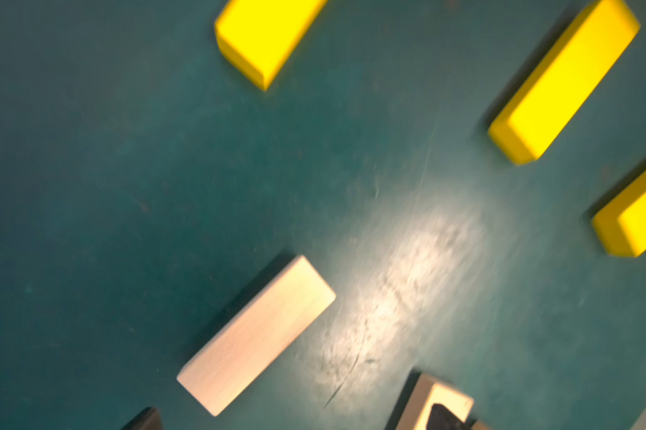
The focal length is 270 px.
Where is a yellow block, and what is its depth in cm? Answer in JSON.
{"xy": [571, 70], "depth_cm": 15.0}
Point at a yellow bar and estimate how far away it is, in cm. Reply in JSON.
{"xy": [262, 26], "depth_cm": 12.5}
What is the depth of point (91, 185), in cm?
13.4
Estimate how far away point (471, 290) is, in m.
0.169
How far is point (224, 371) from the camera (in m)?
0.141
